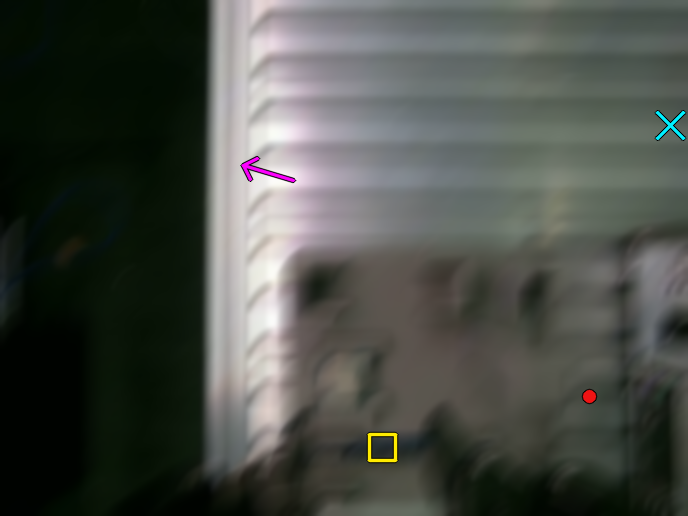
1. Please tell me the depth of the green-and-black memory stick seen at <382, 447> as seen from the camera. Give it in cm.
33.6
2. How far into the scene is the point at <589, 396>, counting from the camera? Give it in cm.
35.6
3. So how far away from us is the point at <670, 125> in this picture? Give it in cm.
36.3
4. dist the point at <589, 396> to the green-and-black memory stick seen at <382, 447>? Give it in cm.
18.2
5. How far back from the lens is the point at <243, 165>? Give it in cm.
36.5
